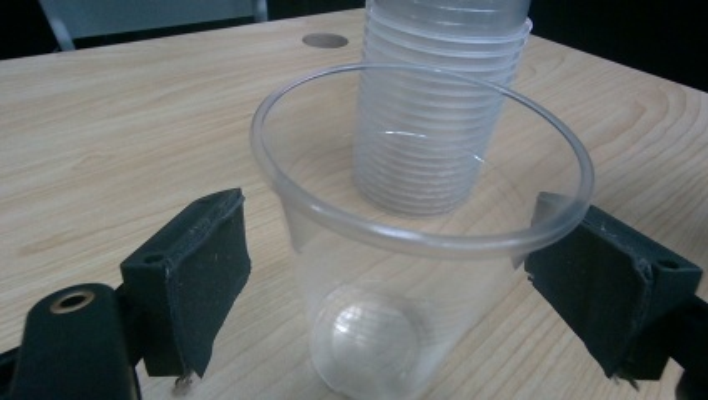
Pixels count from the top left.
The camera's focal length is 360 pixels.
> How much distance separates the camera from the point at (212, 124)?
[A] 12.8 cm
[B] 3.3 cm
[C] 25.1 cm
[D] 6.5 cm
[C]
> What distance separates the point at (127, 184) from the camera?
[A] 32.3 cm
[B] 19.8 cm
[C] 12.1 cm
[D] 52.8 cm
[B]
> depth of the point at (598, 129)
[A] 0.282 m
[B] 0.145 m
[A]
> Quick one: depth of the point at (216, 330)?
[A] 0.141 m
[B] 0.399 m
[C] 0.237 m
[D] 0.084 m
[D]
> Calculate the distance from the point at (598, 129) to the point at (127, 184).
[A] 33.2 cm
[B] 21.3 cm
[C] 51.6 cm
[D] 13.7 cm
[A]
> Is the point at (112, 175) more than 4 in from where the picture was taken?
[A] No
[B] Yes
[B]
